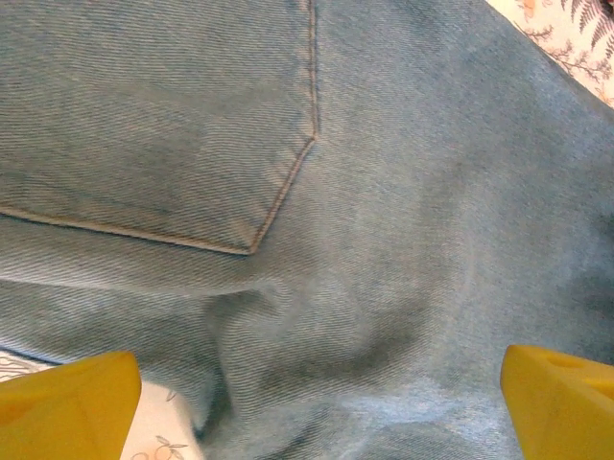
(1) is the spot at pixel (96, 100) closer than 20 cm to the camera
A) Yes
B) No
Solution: A
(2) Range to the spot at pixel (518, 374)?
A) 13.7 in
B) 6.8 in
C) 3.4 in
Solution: C
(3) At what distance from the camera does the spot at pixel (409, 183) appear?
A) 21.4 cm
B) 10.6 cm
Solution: A
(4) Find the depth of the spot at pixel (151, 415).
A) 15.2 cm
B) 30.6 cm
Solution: A
